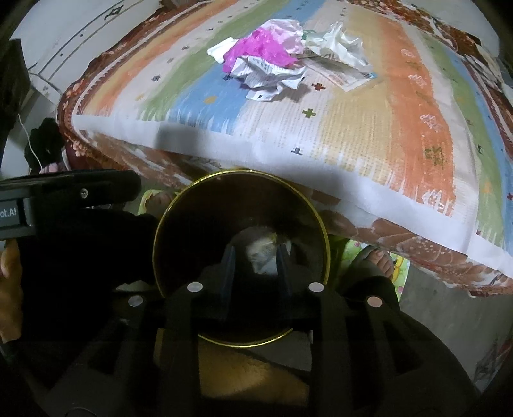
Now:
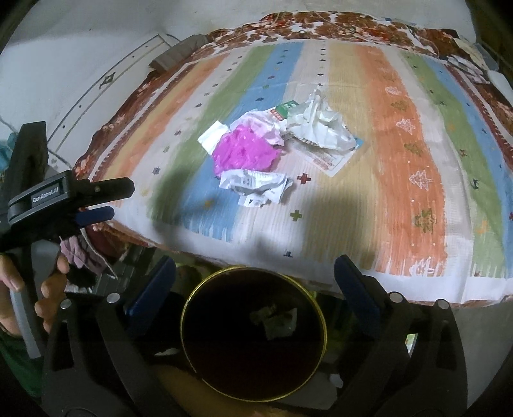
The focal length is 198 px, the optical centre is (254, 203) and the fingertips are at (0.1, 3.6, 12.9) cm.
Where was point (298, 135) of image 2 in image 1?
[317, 51]
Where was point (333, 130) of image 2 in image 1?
[351, 54]
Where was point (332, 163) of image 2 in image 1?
[347, 81]
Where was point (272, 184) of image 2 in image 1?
[289, 75]
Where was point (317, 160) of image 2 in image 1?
[333, 76]
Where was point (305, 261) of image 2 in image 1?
[314, 162]
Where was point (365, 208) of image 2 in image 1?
[379, 124]
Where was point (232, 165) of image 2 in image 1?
[249, 54]
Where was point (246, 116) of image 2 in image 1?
[267, 24]
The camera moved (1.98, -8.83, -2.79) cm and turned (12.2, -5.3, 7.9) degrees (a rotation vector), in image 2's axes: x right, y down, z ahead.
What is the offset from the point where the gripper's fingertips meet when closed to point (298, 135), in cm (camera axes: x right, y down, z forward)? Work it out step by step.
Match in image 1: (317, 51)
Lens distortion: too large to triangulate
Estimated depth ≈ 28.2 cm
Right of the camera ≈ 6.7 cm
Down from the camera ≈ -10.2 cm
Offset = (right, down, depth) − fingertips = (6.7, -10.2, 28.2) − (0.1, 3.6, 12.9) = (6.6, -13.8, 15.3) cm
Between the fingers? no
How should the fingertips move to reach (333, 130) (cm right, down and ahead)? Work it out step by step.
Match in image 1: (351, 54)
Lens distortion: too large to triangulate
Estimated depth ≈ 24.9 cm
Right of the camera ≈ 11.1 cm
Down from the camera ≈ -10.2 cm
Offset = (right, down, depth) − fingertips = (11.1, -10.2, 24.9) − (0.1, 3.6, 12.9) = (11.0, -13.8, 12.0) cm
Between the fingers? no
